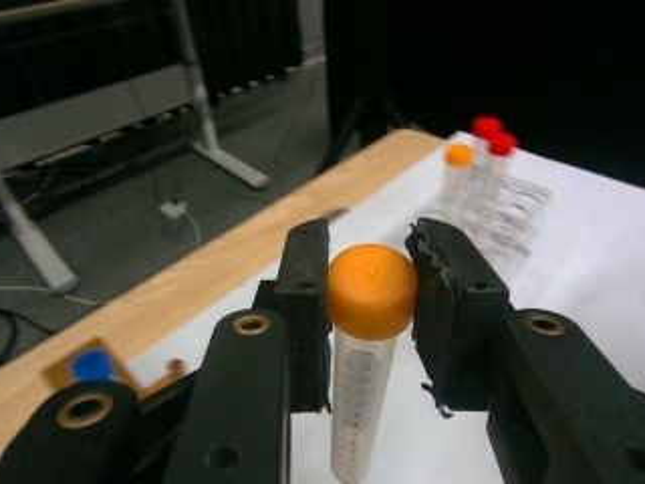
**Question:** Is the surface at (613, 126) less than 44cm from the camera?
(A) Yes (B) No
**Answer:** B

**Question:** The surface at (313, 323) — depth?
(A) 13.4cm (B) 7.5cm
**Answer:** B

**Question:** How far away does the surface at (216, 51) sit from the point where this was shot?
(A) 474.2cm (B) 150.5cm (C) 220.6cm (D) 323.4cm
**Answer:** C

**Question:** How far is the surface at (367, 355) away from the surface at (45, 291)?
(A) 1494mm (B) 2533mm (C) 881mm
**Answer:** A

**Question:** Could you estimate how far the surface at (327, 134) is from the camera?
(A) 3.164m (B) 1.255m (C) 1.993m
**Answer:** C

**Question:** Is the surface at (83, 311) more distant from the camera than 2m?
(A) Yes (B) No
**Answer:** B

